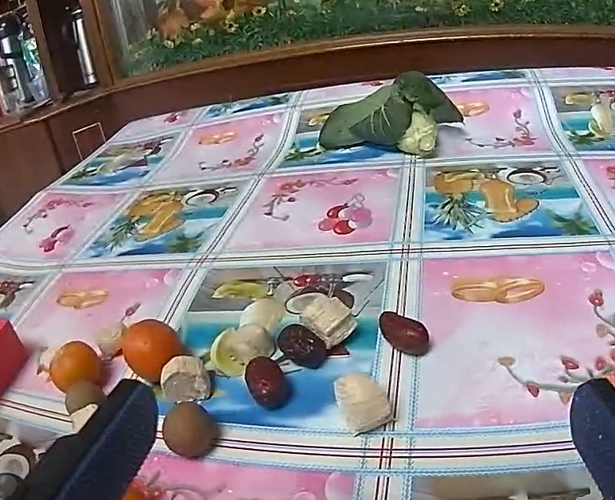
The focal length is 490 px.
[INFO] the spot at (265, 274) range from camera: 32 centimetres.
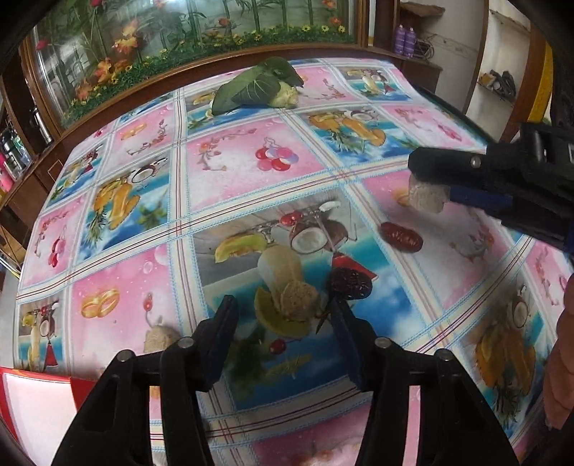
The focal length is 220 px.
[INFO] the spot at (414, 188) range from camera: 10 centimetres.
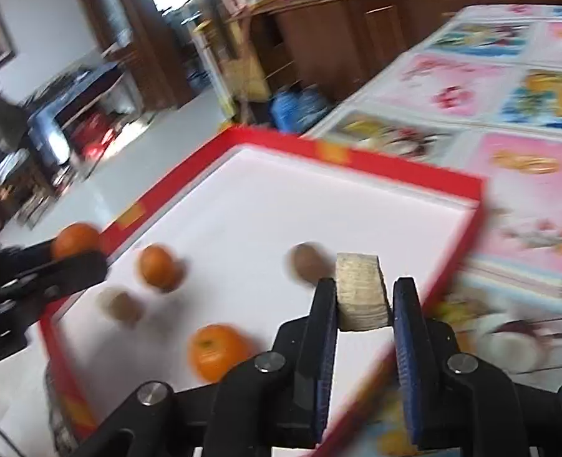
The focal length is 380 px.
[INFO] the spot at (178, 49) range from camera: 352 centimetres.
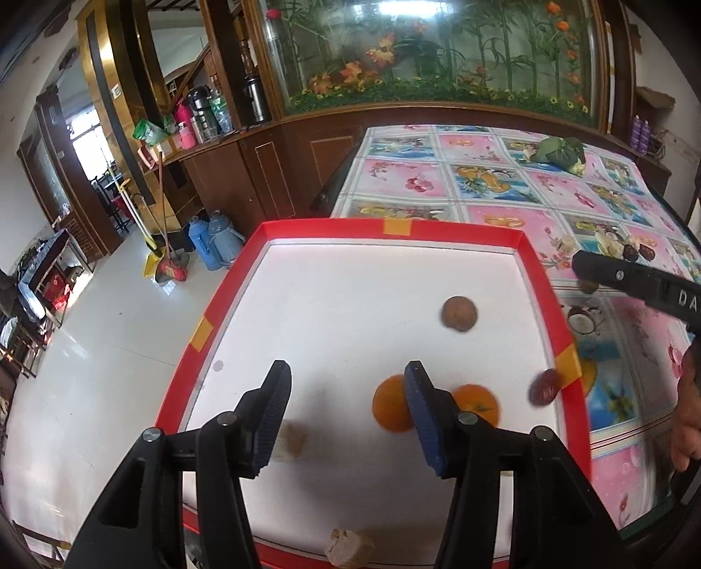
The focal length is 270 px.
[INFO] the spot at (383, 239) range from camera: 25 centimetres.
